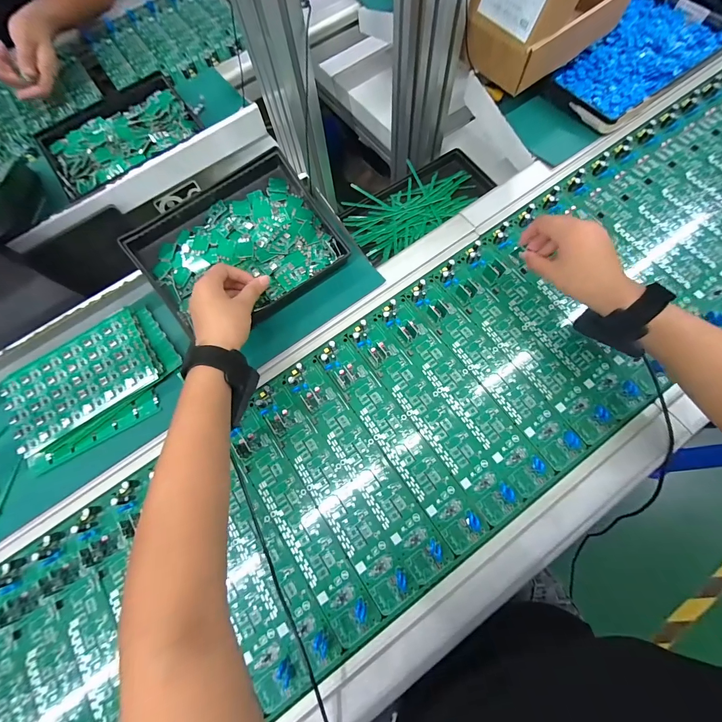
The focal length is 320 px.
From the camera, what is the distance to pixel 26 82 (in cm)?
54.4

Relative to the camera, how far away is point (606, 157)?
1.549 feet

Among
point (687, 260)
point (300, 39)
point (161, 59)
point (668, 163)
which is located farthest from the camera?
point (161, 59)

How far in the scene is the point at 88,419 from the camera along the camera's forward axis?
0.38m

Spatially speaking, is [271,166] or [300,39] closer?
[300,39]

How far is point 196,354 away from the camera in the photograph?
28.8cm

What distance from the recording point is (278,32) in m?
0.32

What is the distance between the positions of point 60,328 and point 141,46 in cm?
62.9

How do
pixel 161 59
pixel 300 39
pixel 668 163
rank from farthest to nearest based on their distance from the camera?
pixel 161 59
pixel 668 163
pixel 300 39

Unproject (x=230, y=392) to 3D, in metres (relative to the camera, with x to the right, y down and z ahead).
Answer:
(-0.122, 0.030, 0.299)

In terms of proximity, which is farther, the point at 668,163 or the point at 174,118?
the point at 174,118

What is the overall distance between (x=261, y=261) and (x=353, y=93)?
56.0cm

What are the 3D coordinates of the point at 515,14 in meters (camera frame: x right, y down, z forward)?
(0.193, -0.434, 0.404)

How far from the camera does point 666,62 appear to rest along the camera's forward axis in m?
0.50

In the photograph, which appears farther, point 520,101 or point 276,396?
point 520,101

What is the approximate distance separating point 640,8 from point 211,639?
101.3 centimetres

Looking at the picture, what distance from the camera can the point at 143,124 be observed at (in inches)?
20.28

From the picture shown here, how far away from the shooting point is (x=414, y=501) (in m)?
0.36

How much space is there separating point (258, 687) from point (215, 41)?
3.282ft

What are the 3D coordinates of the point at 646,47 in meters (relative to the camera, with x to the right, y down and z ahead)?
(0.460, -0.504, 0.518)

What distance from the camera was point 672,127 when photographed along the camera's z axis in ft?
1.60

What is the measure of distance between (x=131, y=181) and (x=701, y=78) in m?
0.90

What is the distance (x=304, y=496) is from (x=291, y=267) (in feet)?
0.90
